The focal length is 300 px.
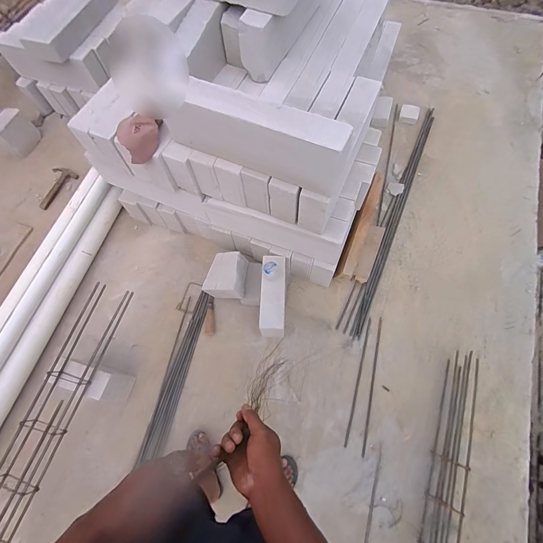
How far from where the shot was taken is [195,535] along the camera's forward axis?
58.5cm

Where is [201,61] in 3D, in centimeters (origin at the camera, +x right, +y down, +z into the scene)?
(-28.5, -85.3, 120.8)

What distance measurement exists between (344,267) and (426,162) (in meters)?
1.12

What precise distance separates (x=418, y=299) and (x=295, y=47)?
1.36 m

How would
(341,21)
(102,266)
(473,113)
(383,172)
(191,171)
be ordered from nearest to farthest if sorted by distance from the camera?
1. (191,171)
2. (341,21)
3. (102,266)
4. (383,172)
5. (473,113)

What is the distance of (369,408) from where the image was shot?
53.37 inches

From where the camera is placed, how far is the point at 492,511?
117.7 cm

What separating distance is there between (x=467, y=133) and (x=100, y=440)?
292.1 centimetres

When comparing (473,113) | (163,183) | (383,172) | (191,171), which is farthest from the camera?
(473,113)

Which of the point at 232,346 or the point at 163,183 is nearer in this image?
the point at 163,183

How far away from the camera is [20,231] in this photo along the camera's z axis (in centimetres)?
192.0

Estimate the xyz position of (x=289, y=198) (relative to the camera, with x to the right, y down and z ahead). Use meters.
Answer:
(0.067, -0.265, 1.083)

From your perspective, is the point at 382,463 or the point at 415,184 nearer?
the point at 382,463

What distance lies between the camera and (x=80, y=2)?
185.4 cm

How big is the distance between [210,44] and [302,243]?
2.934 feet

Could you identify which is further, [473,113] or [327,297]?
[473,113]

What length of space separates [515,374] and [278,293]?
1163mm

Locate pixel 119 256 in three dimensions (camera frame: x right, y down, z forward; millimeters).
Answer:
(-896, -87, 1760)

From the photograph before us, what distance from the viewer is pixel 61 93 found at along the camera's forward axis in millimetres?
2166

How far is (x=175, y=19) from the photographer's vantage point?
1120 mm

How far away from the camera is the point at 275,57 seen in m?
1.31

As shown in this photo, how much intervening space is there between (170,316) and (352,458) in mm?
1089

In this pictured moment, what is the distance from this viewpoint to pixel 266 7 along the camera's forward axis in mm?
1078
